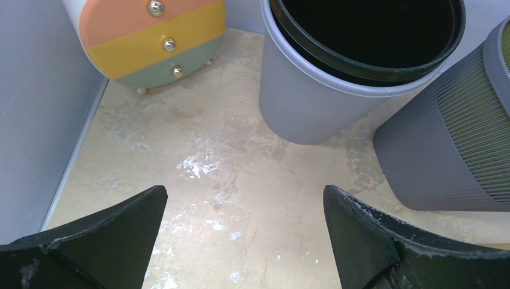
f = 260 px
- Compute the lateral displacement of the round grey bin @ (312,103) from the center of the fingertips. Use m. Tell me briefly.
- Estimate: 0.080 m right.
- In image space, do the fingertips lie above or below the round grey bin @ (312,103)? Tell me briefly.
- In the camera image, the fingertips are below the round grey bin @ (312,103).
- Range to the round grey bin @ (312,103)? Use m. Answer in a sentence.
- The camera is 0.352 m from the round grey bin @ (312,103).
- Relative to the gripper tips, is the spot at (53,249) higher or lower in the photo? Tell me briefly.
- The spot at (53,249) is lower in the photo.
